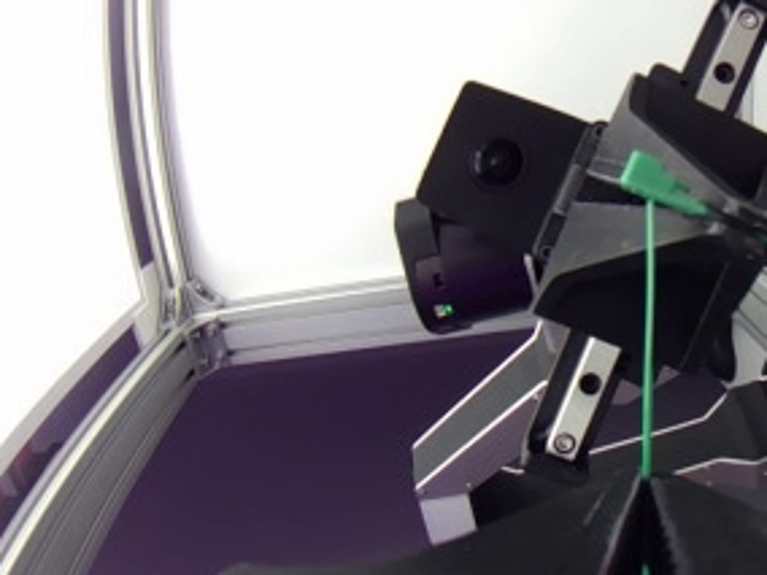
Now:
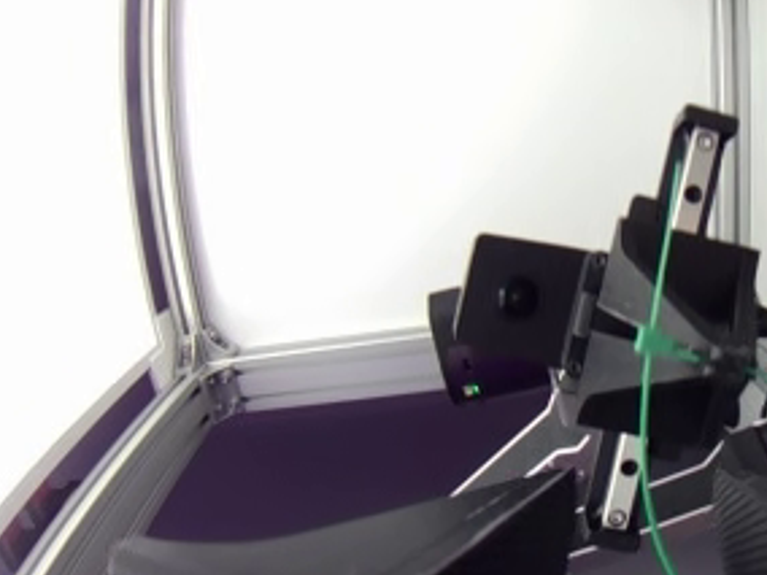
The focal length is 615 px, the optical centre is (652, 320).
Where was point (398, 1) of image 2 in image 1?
out of view
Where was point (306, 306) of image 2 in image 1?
[292, 255]
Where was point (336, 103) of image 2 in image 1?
[324, 46]
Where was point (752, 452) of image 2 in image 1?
[756, 405]
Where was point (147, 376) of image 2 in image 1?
[130, 332]
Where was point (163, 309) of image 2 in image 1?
[147, 261]
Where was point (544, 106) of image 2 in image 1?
[540, 48]
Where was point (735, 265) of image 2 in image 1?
moved
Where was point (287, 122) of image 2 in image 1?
[274, 66]
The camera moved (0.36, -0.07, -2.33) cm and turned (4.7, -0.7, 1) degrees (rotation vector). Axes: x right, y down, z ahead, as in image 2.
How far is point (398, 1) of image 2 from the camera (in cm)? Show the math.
Match in image 1: out of view, so can't triangulate
Estimated depth ≈ 63.5 cm
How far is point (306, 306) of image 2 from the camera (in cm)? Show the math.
Match in image 1: (292, 255)
Lens distortion: too large to triangulate
Estimated depth ≈ 72.7 cm
